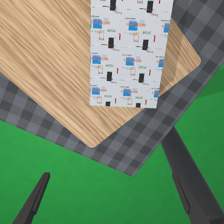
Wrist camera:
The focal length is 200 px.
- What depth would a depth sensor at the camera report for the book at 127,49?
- 0.321 meters
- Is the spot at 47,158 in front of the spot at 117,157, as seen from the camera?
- no
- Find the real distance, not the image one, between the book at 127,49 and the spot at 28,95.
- 0.208 meters
